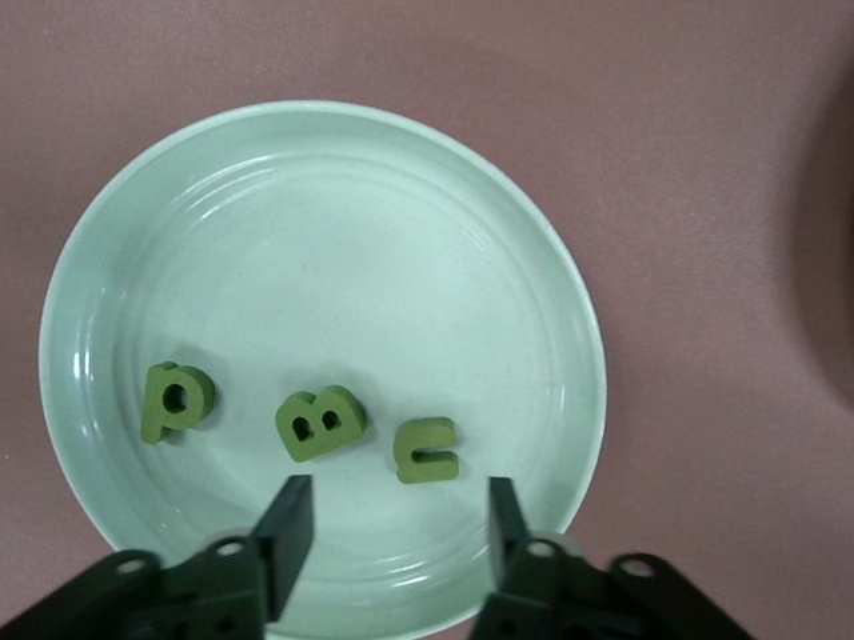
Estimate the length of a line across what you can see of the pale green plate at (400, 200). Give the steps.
Actual size ≈ 19.3 cm
Edge pixels: (78, 221), (572, 516)
Apparent size = √((572 − 78)² + (516 − 221)²) = 575 px
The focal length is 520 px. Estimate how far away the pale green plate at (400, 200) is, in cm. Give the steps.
Distance = focal length × actual size / apparent size = 520 × 19.3 / 575 = 17.5 cm
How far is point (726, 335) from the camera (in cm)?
19.1
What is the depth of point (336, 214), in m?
0.186
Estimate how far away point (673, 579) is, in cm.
10.3
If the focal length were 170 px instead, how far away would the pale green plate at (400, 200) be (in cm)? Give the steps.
Distance = focal length × actual size / apparent size = 170 × 19.3 / 575 = 5.7 cm
